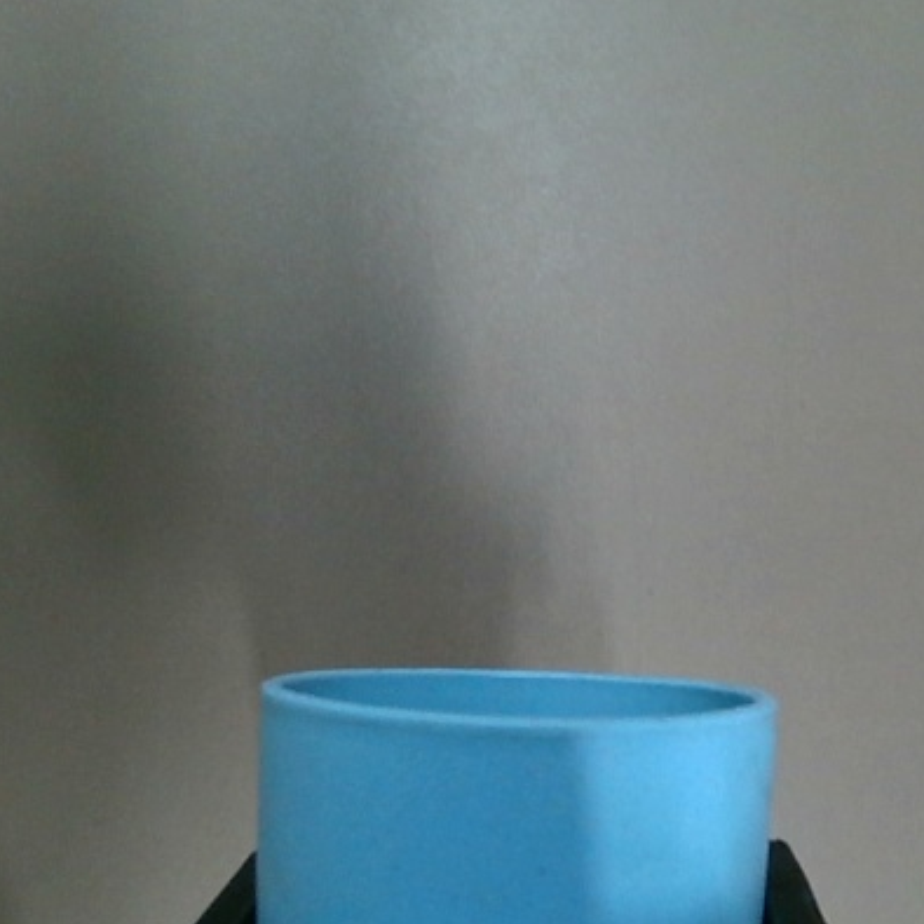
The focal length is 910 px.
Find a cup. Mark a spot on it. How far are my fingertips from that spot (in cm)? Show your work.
Where the fingertips would meet: at (523, 892), depth: about 16.4 cm
Cup: at (512, 861), depth: about 10.7 cm
Forward = object depth - fingertip depth = 10.7 - 16.4 = -5.7 cm
Right of the fingertips: about 0.3 cm
Down from the fingertips: about -2.4 cm
Distance = sqrt(forward^2 + right^2 + down^2) = sqrt((-5.7)^2 + 0.3^2 + (-2.4)^2) = 6.2 cm
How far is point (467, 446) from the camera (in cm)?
26.2
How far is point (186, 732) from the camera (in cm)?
24.2
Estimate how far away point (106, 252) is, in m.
0.254
